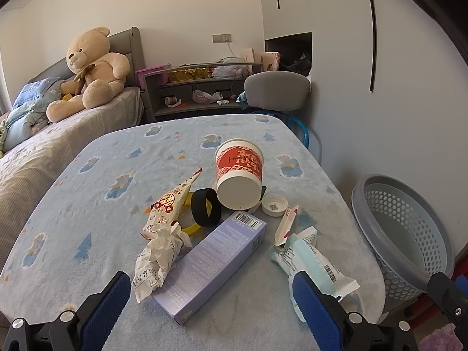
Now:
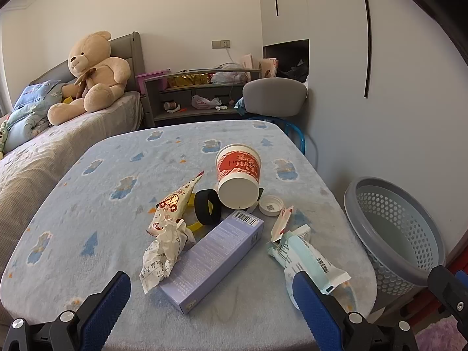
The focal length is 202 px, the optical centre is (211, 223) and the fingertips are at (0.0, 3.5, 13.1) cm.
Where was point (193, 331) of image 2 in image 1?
[189, 343]
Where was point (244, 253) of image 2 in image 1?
[245, 258]
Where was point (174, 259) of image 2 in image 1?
[167, 267]
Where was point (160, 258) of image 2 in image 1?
[153, 266]
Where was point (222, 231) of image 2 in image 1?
[220, 234]
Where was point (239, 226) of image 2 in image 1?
[239, 229]
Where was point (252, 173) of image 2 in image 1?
[253, 170]
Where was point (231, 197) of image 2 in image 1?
[231, 197]
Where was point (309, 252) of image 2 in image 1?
[315, 259]
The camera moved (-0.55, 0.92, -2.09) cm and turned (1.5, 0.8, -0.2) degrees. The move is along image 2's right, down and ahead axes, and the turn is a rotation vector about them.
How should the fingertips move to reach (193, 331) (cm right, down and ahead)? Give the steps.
Match in image 1: (189, 343)
Lens distortion: too large to triangulate
Depth ≈ 19.3 cm
Right of the camera ≈ -1.9 cm
Down from the camera ≈ 11.5 cm
Offset = (right, down, depth) − fingertips = (-1.9, 11.5, 19.3) − (0.0, 3.5, 13.1) = (-1.9, 8.0, 6.2) cm
Is that point where the fingertips would close? no
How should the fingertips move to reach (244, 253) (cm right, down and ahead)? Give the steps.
Match in image 1: (245, 258)
Lens distortion: small
Without the rotation = (245, 258) rotated by (-1.5, -0.8, 0.2) degrees = (242, 264)
Parallax in y = 264 − 253 = 11 px
Pixels from centre = 264 − 223 = 41 px
Depth = (focal length × move down − pixels from centre × move ahead) / parallax = (202 × 0.92 − 41 × (-2.09)) / 11 = (185.84 − (-85.69)) / 11 = 271.53 / 11 = 24.7 cm
Right of the camera = (x − centre x) × depth / focal length = (244 − 211) × 24.7 / 202 = 4.0 cm
Down from the camera = (y − centre y) × depth / focal length = (253 − 223) × 24.7 / 202 = 3.7 cm
Offset = (right, down, depth) − fingertips = (4.0, 3.7, 24.7) − (0.0, 3.5, 13.1) = (4.0, 0.2, 11.6) cm
Is that point where the fingertips would close? no
